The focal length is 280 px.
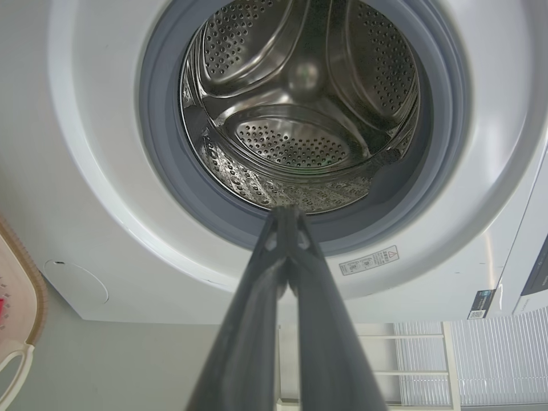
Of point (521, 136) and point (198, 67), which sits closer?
point (521, 136)

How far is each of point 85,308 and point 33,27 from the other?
45.8cm

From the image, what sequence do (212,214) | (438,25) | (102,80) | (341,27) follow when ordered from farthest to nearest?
(341,27) > (212,214) > (102,80) > (438,25)

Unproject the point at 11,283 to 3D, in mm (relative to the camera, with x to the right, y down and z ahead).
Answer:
(-326, 98, 361)

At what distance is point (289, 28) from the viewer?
557 millimetres

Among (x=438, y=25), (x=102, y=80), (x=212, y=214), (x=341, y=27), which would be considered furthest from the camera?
(x=341, y=27)

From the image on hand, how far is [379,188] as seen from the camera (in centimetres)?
39.0

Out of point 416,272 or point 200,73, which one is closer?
point 416,272

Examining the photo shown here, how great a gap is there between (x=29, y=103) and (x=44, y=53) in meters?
0.064

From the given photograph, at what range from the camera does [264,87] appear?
642 millimetres

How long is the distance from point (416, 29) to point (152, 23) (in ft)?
0.780

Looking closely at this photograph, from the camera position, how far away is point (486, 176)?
0.953 ft

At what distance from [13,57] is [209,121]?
43.9cm

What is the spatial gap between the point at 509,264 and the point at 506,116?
0.199 m

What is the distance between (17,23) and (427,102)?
0.395m

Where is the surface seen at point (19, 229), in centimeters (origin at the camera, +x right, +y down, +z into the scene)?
(-37.4, 3.6, 42.8)

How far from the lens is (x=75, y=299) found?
1.694 ft

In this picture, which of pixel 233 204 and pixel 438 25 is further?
pixel 233 204

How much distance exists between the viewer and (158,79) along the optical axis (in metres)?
0.291

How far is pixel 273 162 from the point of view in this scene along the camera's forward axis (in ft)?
2.466

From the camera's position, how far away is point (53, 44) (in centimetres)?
26.8

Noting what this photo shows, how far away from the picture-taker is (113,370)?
653mm

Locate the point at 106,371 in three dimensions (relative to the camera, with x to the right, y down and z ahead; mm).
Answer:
(-365, 363, 635)
